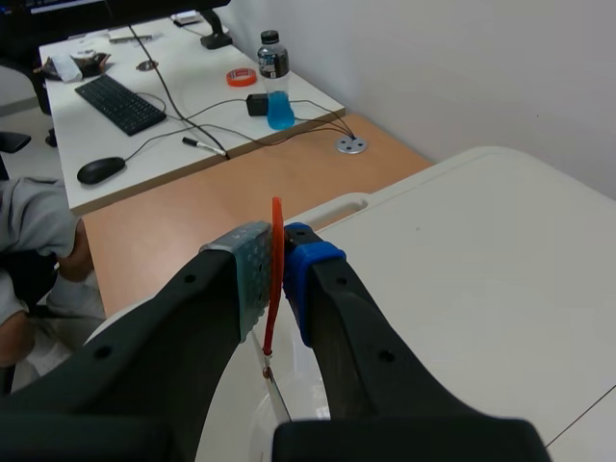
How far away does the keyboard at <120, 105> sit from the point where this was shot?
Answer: Around 42.3 inches.
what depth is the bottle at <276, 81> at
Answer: Roughly 34.6 inches.
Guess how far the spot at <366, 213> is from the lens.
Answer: Maybe 16.4 inches.
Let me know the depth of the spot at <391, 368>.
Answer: Estimated at 2.5 inches.
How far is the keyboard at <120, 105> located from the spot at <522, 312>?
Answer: I'd say 44.7 inches.
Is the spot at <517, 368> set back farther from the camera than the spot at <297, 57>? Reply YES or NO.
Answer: NO
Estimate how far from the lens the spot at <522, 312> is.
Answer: 12.7 inches.
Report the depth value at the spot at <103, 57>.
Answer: 52.1 inches.
